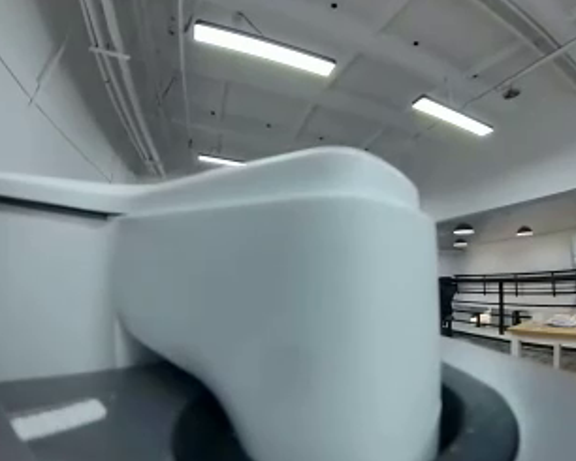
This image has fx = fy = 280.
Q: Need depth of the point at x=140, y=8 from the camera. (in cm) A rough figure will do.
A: approx. 199 centimetres
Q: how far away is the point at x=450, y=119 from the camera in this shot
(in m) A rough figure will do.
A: approx. 2.45 metres
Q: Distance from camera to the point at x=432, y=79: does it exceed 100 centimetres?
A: yes
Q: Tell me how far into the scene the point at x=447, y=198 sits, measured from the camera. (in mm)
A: approx. 4564 millimetres
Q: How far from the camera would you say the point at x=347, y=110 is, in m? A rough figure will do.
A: approx. 3.87 metres
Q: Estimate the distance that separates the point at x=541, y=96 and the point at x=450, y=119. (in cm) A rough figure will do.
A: approx. 168 centimetres
